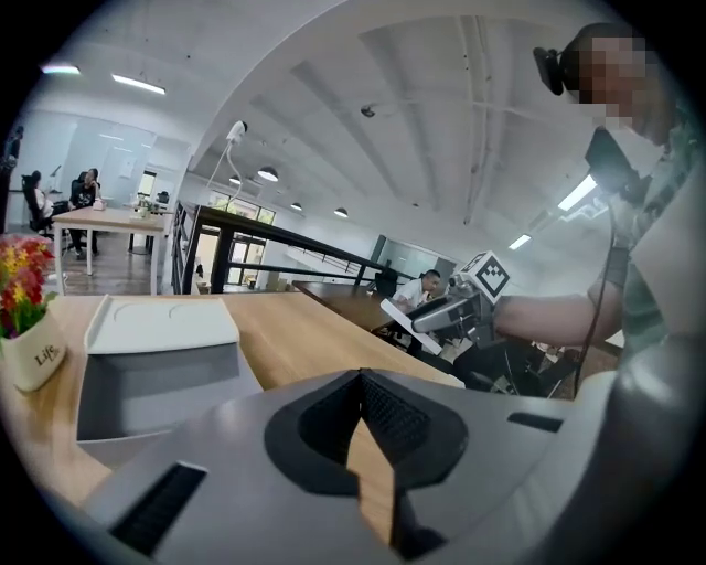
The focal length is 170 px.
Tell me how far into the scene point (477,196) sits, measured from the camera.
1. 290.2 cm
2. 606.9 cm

1.

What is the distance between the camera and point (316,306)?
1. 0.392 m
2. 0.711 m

2.

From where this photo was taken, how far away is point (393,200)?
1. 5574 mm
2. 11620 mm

1.

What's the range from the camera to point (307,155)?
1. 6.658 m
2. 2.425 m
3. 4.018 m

3.

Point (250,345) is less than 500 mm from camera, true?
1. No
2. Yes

2.

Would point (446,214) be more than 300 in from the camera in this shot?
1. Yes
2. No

2.

